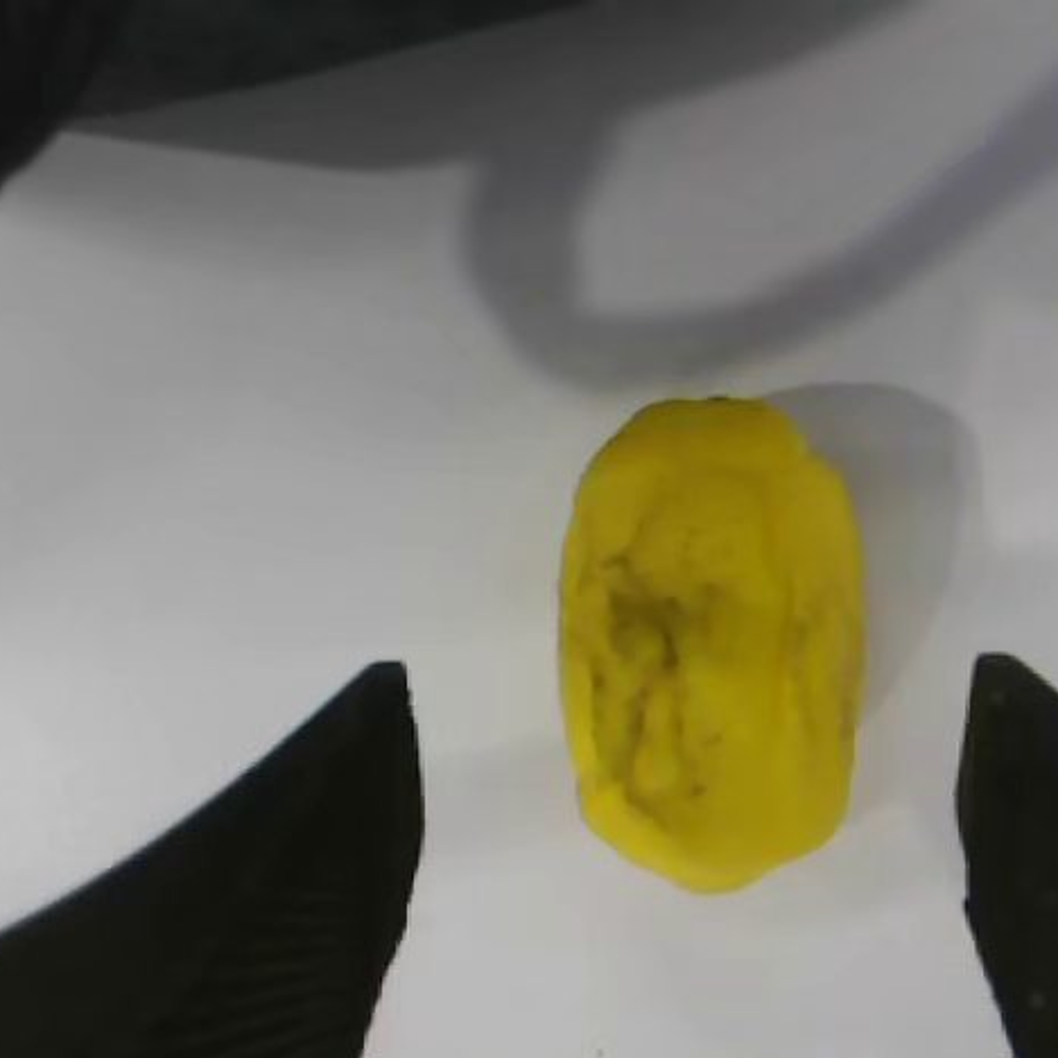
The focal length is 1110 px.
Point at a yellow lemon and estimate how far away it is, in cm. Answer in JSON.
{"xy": [713, 593], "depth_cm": 14.5}
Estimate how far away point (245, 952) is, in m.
0.075
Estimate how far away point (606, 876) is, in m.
0.183
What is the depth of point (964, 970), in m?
0.179
